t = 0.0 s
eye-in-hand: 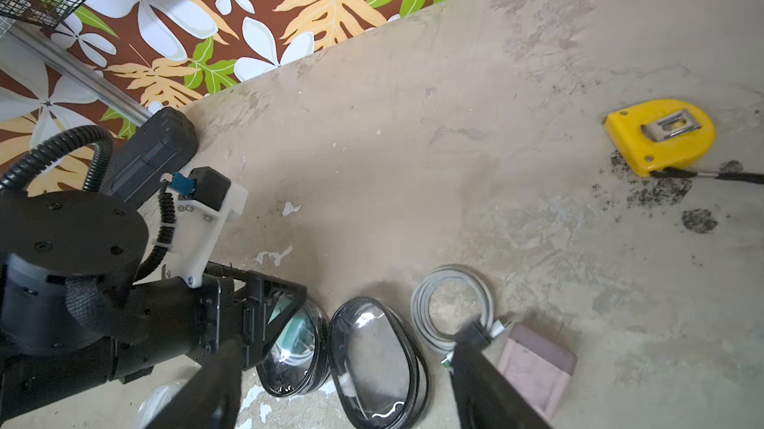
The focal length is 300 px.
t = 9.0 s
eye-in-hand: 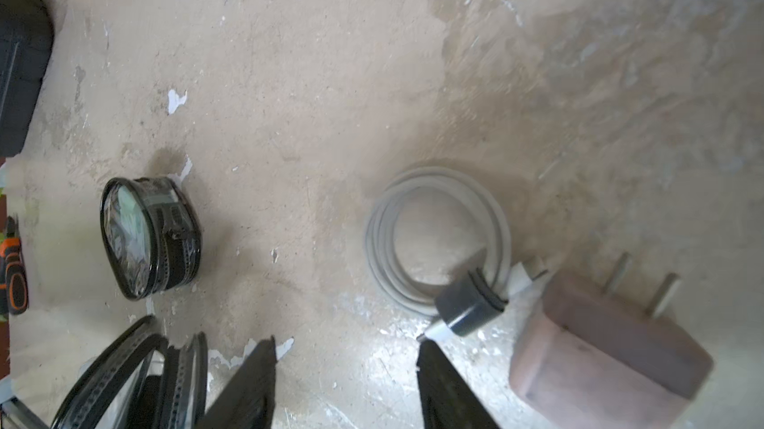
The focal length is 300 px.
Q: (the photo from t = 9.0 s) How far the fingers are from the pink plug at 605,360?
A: I estimate 86mm.
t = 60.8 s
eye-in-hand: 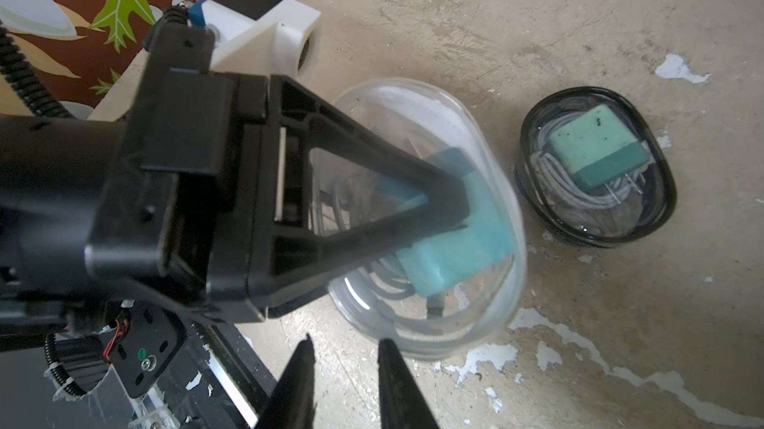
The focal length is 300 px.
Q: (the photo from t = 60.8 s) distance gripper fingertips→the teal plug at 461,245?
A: 54mm in a straight line.
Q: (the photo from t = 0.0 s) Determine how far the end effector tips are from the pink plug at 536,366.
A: 191mm.
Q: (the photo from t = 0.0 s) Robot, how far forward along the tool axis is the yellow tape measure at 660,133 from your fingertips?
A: That'd be 174mm.
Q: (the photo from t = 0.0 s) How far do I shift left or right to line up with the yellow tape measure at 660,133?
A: My estimate is 252mm right.
